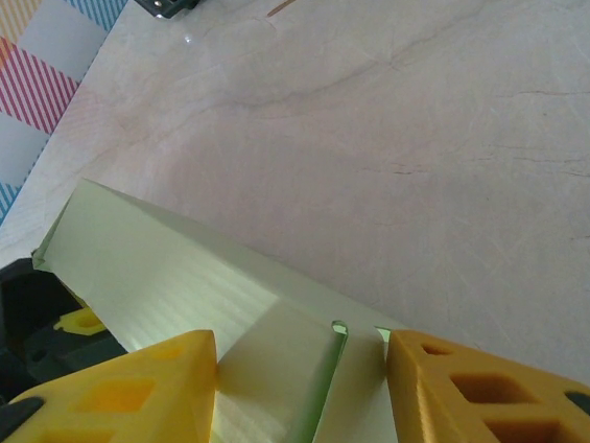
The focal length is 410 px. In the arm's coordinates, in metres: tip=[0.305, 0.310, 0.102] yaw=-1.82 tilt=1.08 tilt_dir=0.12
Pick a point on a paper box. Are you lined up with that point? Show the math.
Paper box: pixel (175, 271)
Where the gripper would land, going straight down: (302, 353)
Offset right in the image ≈ -0.042 m
Offset up in the image ≈ 0.027 m
Image right, in the arm's axes = (cos(yaw), sin(yaw)) = (cos(-1.82), sin(-1.82)) = (-0.247, -0.969)
Image up, in the arm's axes = (-sin(yaw), cos(yaw)) = (0.969, -0.247)
Move = offset right × image right + offset up × image up = -0.042 × (-0.247, -0.969) + 0.027 × (0.969, -0.247) = (0.037, 0.034) m
Goal = tip + move = (0.305, 0.310) + (0.037, 0.034) = (0.342, 0.344) m
Distance to move = √(0.037² + 0.034²) = 0.050 m
Lined up (within 0.02 m)? 0.050 ≥ 0.02, so no
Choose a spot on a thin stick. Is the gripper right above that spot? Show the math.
Thin stick: pixel (287, 2)
Where the gripper would land, going straight down: (302, 353)
Offset right in the image ≈ -0.065 m
Offset up in the image ≈ 0.275 m
Image right, in the arm's axes = (cos(yaw), sin(yaw)) = (cos(-1.82), sin(-1.82)) = (-0.247, -0.969)
Image up, in the arm's axes = (-sin(yaw), cos(yaw)) = (0.969, -0.247)
Move = offset right × image right + offset up × image up = -0.065 × (-0.247, -0.969) + 0.275 × (0.969, -0.247) = (0.283, -0.005) m
Goal = tip + move = (0.305, 0.310) + (0.283, -0.005) = (0.588, 0.305) m
Distance to move = √(0.283² + (-0.005)²) = 0.283 m
Lined up (within 0.02 m)? 0.283 ≥ 0.02, so no
